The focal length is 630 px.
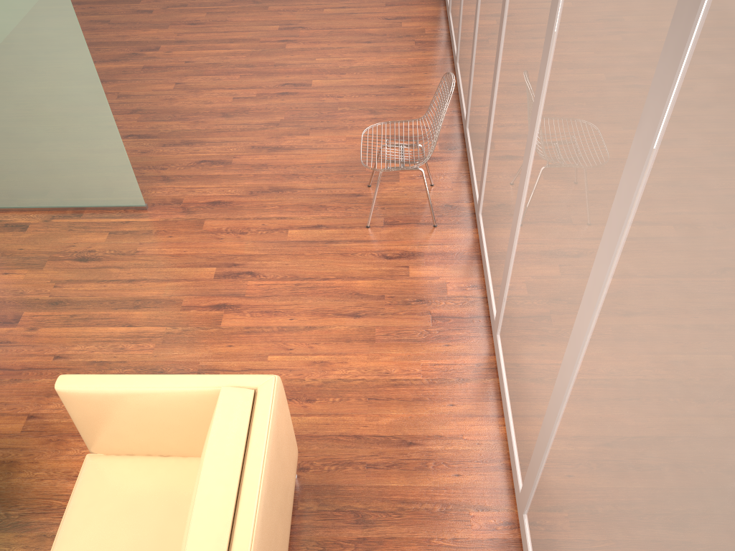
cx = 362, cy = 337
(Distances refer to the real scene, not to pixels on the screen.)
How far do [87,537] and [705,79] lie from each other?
7.91 feet

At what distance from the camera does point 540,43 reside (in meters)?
2.40

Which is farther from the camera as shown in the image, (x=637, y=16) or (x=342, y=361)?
(x=342, y=361)

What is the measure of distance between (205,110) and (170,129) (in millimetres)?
370

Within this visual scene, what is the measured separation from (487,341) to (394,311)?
563mm

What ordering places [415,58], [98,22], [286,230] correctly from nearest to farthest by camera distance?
[286,230]
[415,58]
[98,22]

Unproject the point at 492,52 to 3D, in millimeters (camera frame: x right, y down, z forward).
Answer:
(722, -1582, 3515)

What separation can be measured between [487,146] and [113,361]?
8.05ft

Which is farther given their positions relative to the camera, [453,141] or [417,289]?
[453,141]

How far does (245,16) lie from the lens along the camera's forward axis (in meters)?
6.44

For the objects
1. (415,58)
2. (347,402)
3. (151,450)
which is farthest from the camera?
(415,58)

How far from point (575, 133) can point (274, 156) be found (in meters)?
3.21

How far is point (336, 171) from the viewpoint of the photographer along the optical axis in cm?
463

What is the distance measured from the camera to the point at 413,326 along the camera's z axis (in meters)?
3.60

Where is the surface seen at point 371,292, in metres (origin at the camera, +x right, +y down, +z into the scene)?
(0.05, -0.27, 3.80)

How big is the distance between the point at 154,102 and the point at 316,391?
11.2 feet

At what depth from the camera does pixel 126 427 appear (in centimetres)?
253

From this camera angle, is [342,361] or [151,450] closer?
[151,450]

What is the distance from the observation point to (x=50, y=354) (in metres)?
3.57

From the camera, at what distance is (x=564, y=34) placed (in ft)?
6.75

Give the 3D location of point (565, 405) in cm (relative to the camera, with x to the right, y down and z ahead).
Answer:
(66, 22, 206)

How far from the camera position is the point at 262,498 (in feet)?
6.88

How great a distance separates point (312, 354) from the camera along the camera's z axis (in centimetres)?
350
